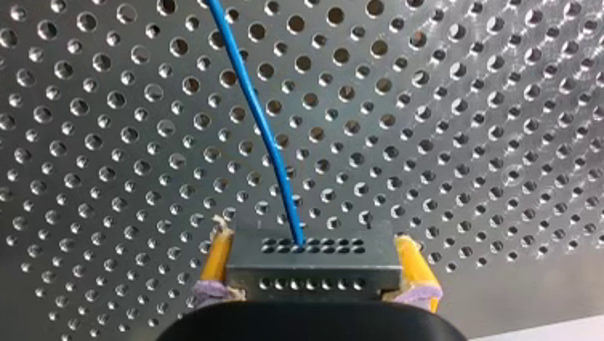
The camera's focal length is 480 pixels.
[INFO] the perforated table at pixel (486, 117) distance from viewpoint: 10 inches.
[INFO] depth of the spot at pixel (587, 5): 9 inches.
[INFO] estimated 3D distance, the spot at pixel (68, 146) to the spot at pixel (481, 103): 8 inches.
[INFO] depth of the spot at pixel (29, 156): 10 inches.
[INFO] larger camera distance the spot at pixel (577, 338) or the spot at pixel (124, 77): The spot at pixel (577, 338).
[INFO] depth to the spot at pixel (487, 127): 10 inches.
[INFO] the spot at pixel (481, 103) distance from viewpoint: 10 inches.
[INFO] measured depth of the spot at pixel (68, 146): 10 inches.
